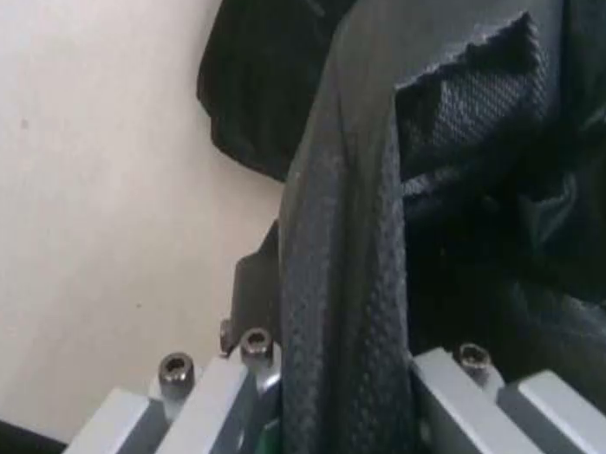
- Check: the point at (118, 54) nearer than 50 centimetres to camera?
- Yes
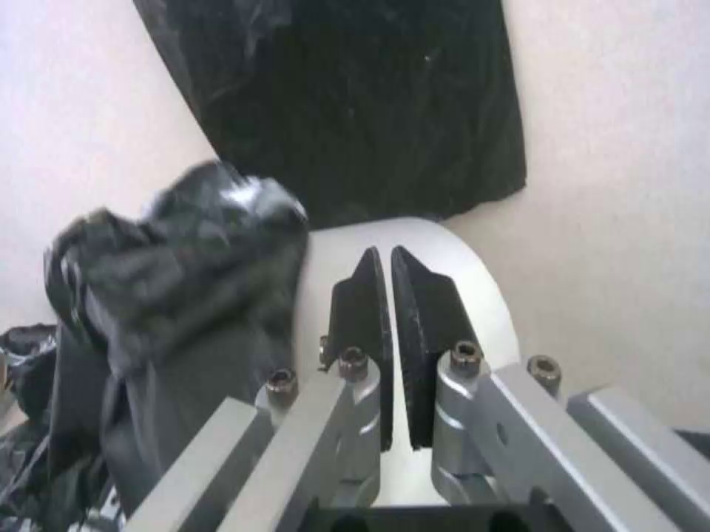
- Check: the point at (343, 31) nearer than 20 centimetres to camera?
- No
